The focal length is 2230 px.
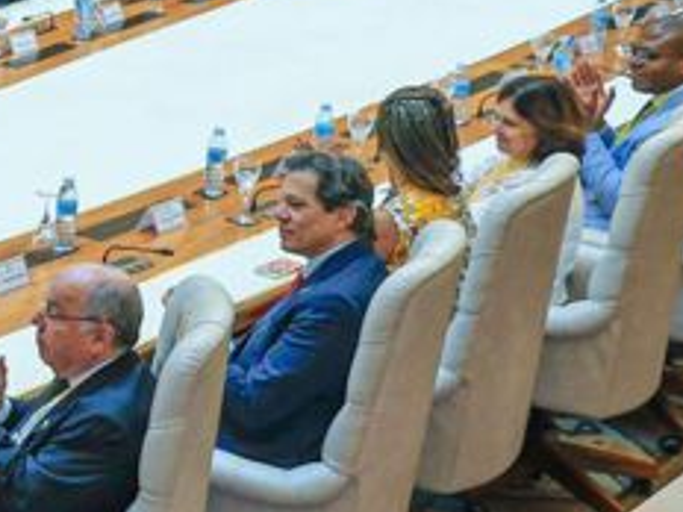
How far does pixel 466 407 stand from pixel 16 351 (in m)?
0.96

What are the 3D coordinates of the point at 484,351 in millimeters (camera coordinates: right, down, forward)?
(295, 198, 4638)

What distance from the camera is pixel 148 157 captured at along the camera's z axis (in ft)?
18.5

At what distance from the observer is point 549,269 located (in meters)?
4.70

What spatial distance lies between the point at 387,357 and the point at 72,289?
64 centimetres

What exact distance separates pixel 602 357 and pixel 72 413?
1672 mm

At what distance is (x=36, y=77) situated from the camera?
628 centimetres

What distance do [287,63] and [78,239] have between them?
5.81 ft

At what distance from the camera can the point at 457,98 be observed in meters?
6.21

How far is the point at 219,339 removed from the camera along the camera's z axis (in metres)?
3.73

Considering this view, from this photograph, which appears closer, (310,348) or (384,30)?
(310,348)

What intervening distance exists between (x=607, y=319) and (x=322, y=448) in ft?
3.42

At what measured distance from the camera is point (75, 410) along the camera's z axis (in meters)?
3.81

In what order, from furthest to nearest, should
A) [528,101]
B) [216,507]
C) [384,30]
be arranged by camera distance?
[384,30] > [528,101] > [216,507]

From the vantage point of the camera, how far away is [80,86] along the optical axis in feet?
20.4

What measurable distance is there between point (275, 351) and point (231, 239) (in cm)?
84

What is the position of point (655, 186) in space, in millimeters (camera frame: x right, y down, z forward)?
(698, -155, 4984)

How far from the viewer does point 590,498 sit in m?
5.33

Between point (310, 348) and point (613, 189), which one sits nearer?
point (310, 348)

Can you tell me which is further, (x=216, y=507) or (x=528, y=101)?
(x=528, y=101)

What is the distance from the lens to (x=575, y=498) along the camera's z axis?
5.48 meters

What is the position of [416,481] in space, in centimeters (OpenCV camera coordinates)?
(16, 48, 475)

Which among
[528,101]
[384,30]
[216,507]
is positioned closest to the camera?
[216,507]
